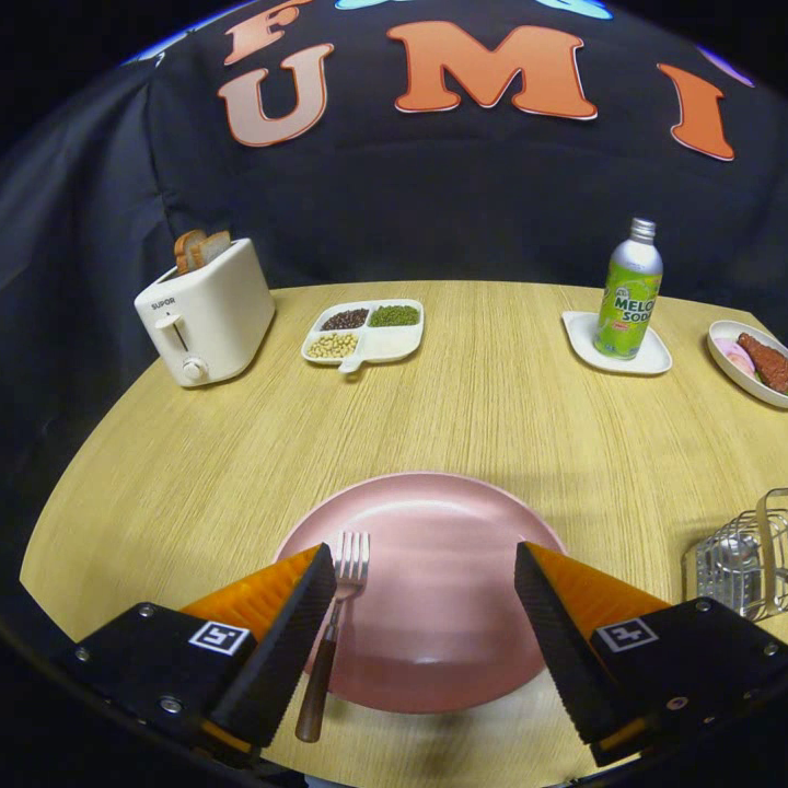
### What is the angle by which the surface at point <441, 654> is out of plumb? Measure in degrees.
87°

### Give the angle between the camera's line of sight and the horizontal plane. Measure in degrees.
42°

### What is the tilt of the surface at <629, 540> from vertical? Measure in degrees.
90°

